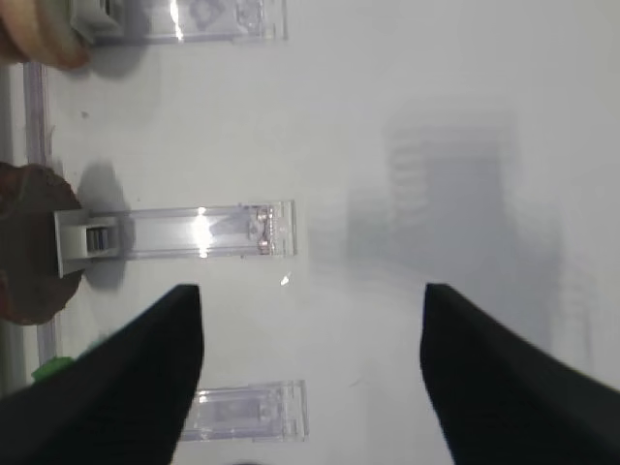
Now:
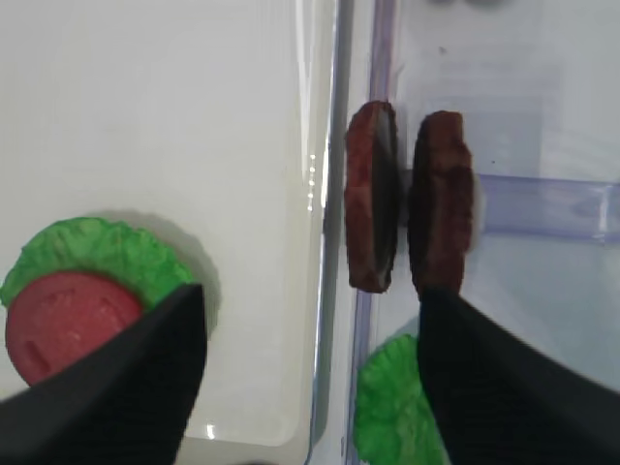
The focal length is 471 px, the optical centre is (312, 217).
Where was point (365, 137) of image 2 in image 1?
out of view
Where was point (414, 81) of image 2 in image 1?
[65, 140]
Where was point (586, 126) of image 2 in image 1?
[208, 164]
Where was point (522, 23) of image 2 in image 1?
[144, 87]
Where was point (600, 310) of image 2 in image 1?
[246, 316]
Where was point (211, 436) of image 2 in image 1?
out of view
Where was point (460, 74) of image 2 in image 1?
[102, 130]
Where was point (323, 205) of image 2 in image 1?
out of view
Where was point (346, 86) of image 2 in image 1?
[9, 148]
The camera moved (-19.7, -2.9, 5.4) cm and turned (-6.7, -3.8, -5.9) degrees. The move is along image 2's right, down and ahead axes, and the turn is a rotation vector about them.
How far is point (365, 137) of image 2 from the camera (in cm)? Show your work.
Same point in image 1: out of view, so can't triangulate
Depth ≈ 19.4 cm
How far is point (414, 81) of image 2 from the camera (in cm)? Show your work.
Same point in image 1: (65, 140)
Lens distortion: small
With the camera's turn undone = (65, 140) rotated by (6.7, 3.8, 5.9) degrees = (109, 62)
Shift in x = 109 - 414 = -305 px
Pixels from centre = 109 - 312 = -203 px
Depth = (focal length · move right - pixels from centre · move ahead) / shift = (471 · (-19.7) - (-203) · 5.4) / (-305) = (-9278.7 - (-1096.2)) / (-305) = -8182.5 / (-305) = 26.8 cm
